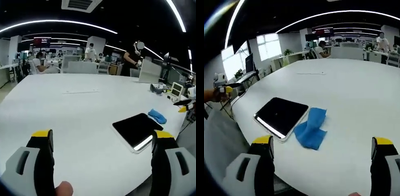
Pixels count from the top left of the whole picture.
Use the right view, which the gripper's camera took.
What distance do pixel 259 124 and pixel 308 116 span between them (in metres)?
0.203

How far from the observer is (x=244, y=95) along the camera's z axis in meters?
0.661

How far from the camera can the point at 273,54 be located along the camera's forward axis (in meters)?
4.609

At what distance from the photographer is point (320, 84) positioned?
0.450 m

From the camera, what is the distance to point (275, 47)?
456.3cm

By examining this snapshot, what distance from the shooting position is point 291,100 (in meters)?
0.387

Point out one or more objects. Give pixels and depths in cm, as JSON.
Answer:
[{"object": "big white table", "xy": [358, 94], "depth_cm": 30.8}, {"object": "blue cleaning cloth", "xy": [311, 128], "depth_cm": 21.5}]

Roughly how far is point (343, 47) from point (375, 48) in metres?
2.527

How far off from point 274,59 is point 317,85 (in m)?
4.575

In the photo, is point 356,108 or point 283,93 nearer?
point 356,108

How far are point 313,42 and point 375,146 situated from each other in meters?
4.186

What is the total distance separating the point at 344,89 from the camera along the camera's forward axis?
0.360m

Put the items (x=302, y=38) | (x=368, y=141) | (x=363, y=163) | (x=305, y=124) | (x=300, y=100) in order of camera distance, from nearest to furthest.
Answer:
(x=363, y=163) → (x=368, y=141) → (x=305, y=124) → (x=300, y=100) → (x=302, y=38)

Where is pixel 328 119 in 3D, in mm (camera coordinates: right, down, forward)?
(80, 67, 247)

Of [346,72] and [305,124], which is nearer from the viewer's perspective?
[305,124]

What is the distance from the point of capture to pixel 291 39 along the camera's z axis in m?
5.023

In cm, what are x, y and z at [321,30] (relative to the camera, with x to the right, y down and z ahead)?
(54.2, -239.2, 226.8)

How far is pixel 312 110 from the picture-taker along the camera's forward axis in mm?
258
